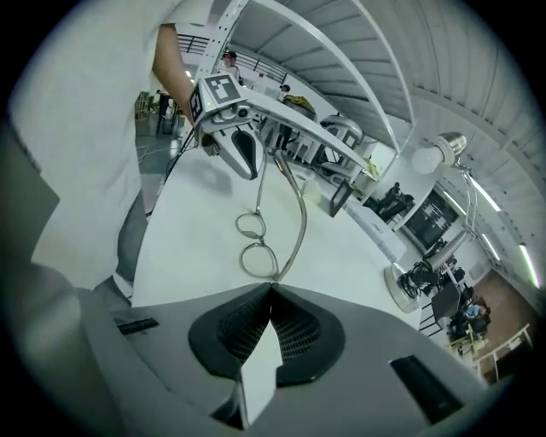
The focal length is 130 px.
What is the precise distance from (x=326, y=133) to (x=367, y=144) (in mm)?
1397

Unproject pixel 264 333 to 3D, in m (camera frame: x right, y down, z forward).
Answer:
(-0.010, 0.126, 0.114)

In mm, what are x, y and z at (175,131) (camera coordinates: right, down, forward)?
(-1950, -1721, 1891)

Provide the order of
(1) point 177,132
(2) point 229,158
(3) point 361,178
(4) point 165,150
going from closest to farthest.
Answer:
(2) point 229,158 → (4) point 165,150 → (1) point 177,132 → (3) point 361,178

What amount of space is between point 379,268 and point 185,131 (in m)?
0.80

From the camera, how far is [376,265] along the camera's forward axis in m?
0.29

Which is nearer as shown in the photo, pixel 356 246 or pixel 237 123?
pixel 237 123

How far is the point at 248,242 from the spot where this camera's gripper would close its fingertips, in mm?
101

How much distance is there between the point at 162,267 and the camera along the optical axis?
0.12 meters

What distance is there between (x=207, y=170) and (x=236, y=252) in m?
0.26

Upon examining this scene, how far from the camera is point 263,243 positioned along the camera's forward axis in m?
0.21

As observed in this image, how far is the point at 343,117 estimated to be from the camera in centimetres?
85.3

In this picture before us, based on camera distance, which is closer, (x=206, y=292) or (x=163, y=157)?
(x=206, y=292)

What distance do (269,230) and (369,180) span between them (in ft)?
15.69

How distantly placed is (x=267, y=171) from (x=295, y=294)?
1.534 ft

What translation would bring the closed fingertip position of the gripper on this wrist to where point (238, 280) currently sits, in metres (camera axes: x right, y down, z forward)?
(-0.037, 0.025, 0.044)

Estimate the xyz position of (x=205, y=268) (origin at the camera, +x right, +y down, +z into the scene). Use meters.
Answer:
(-0.086, 0.063, 0.145)

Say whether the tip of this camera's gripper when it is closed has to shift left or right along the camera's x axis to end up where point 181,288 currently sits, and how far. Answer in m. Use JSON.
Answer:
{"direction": "left", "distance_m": 0.096}

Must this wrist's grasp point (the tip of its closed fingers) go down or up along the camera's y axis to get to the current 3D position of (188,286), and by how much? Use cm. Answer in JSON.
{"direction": "down", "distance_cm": 2.4}

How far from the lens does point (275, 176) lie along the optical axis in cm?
47.6

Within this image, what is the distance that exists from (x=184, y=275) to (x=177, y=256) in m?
0.03

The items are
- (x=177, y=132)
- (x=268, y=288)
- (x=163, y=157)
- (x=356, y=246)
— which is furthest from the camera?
(x=177, y=132)

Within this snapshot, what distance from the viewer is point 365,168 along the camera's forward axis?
1.02 m

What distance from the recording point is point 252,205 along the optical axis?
279 mm

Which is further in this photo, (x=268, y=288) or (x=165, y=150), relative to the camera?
(x=165, y=150)

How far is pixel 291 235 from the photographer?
25.2 cm

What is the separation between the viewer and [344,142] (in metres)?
0.94
